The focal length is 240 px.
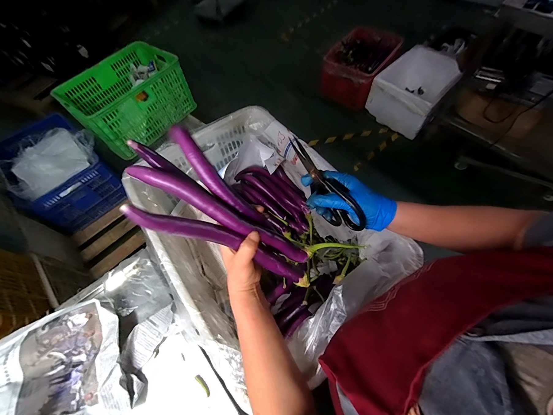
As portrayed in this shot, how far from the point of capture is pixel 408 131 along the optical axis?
170.7 centimetres

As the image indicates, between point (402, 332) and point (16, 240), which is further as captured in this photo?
point (16, 240)

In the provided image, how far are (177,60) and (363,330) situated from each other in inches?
62.44

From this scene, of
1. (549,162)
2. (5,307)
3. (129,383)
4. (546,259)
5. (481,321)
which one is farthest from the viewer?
(549,162)

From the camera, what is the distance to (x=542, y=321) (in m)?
0.168

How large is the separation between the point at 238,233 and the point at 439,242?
307 mm

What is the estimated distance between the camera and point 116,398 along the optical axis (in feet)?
1.393

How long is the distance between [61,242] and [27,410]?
3.783 ft

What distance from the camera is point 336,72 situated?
5.831 ft

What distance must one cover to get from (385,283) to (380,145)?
60.96 inches

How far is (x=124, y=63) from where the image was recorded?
1.471m

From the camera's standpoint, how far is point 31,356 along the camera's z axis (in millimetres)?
434

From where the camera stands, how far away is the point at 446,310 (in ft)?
0.722

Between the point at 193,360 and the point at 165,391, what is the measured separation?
67 millimetres

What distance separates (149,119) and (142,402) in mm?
1388

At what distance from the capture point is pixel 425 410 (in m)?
0.178

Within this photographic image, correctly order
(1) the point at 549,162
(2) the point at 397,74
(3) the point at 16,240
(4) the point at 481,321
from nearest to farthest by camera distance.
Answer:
(4) the point at 481,321 < (3) the point at 16,240 < (1) the point at 549,162 < (2) the point at 397,74

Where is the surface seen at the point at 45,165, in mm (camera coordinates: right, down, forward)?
(-1166, -212, 1199)

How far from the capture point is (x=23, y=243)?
1020 millimetres

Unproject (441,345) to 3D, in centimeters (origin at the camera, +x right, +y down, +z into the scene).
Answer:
(13.3, 11.1, 19.2)

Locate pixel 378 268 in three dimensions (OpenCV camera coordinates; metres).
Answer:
(0.187, 0.112, 0.436)

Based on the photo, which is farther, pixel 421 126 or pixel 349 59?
pixel 349 59

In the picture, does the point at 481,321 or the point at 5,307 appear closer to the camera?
the point at 481,321
